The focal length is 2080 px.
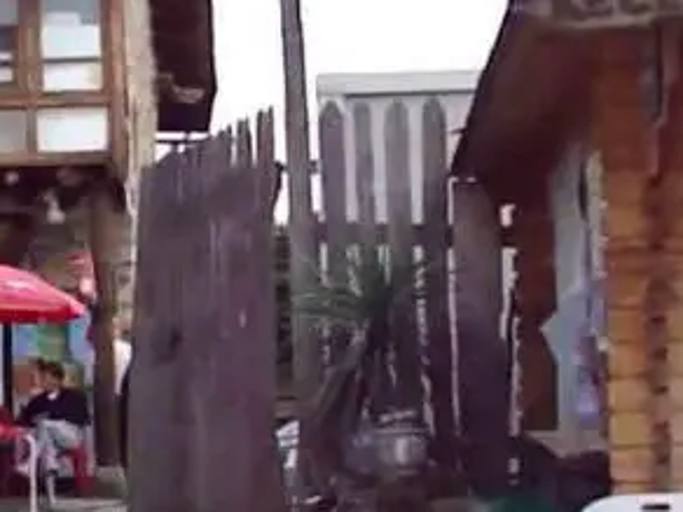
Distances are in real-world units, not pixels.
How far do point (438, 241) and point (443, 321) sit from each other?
0.38m

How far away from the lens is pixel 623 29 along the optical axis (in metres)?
6.61

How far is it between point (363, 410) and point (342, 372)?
0.21m

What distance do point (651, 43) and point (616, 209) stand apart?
0.59m

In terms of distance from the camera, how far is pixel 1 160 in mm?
18979

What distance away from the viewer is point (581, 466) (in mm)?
8189

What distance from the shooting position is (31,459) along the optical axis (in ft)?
53.6

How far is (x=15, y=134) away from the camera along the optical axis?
1919 centimetres

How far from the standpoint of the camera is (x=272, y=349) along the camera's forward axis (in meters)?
9.65

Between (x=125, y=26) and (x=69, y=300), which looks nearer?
(x=69, y=300)

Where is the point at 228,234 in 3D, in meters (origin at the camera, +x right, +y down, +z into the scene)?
(-0.55, -0.10, 10.16)

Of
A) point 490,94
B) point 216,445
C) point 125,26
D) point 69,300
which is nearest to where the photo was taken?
point 490,94

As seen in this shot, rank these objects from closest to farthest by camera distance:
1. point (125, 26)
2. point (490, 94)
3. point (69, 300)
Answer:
point (490, 94) < point (69, 300) < point (125, 26)

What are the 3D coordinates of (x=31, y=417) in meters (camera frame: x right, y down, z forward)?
(-2.66, 1.39, 17.76)

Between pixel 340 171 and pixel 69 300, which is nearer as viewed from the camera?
pixel 340 171

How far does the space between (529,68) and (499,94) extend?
0.63m

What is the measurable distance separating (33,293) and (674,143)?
8.58 m

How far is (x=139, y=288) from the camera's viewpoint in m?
11.2

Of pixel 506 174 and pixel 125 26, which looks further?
pixel 125 26

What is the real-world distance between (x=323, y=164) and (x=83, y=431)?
8.65m

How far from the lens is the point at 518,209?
1136cm

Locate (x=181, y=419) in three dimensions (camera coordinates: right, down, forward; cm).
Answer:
(-82, 85, 1074)

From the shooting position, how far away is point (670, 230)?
7.34 m
